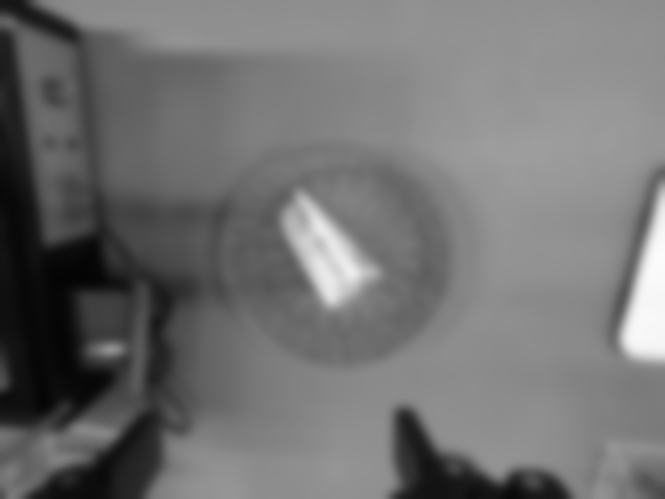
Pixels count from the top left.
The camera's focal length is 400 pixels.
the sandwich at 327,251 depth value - 43.4 centimeters
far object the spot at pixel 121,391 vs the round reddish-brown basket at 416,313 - the spot at pixel 121,391
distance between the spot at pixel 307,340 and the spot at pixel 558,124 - 41.3 centimeters
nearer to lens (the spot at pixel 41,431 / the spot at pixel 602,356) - the spot at pixel 41,431
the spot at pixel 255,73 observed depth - 49.6 centimeters
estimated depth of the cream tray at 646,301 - 52.4 centimeters
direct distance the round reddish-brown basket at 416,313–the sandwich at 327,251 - 15.8 centimeters
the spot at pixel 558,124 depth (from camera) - 48.6 centimeters
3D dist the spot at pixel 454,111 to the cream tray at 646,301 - 35.4 centimeters
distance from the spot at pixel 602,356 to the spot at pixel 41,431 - 71.9 centimeters
